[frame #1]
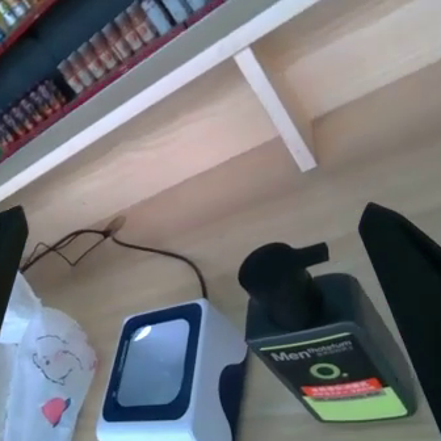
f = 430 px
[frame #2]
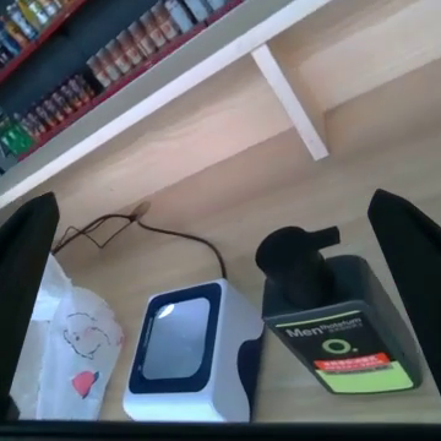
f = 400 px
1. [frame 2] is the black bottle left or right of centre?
Right
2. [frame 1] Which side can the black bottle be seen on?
Right
